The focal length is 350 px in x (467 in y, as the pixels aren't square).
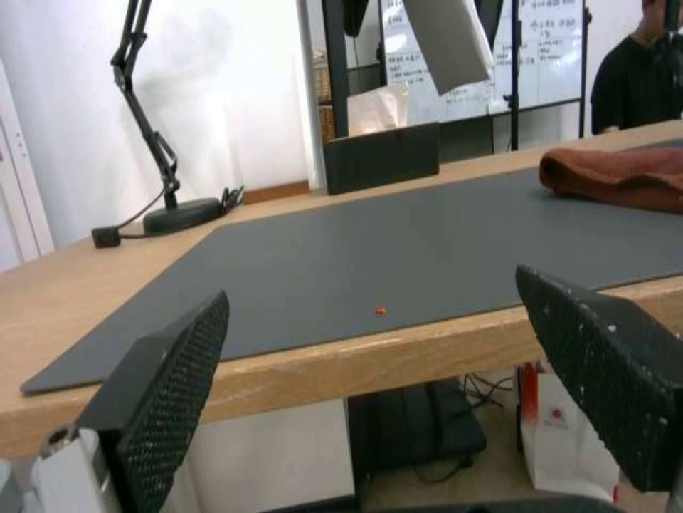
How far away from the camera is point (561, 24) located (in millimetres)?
2436

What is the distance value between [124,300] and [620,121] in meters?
2.176

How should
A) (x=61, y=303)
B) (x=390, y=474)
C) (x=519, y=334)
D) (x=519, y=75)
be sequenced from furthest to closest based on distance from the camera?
(x=519, y=75) → (x=390, y=474) → (x=61, y=303) → (x=519, y=334)

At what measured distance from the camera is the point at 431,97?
244.6cm

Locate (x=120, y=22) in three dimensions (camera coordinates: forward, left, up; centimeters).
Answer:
(77.5, 49.9, 39.8)

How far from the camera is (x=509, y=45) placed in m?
2.450

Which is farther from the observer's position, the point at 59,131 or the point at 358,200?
the point at 59,131

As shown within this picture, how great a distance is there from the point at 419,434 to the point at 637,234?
2.970 ft

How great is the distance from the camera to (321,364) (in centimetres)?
19.1

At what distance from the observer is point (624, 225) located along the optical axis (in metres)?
0.292

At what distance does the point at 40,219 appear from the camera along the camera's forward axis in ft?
2.376

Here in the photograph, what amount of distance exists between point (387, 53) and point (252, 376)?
2.464 metres

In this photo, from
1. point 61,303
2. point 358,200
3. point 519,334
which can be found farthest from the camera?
point 358,200

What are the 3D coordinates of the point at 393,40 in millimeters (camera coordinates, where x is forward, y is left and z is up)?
(2343, -351, 1103)

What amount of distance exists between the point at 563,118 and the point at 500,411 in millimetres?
2306

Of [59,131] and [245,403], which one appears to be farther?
[59,131]

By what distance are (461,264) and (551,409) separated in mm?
842

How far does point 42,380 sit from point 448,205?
0.406 metres

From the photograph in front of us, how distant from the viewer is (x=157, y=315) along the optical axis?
10.72 inches

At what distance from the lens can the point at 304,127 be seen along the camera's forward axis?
81.2 cm

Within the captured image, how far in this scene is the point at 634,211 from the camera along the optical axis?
32.0 centimetres

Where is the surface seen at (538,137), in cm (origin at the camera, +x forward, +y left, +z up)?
(277.9, -157.8, 72.3)

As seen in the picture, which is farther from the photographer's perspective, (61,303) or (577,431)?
(577,431)
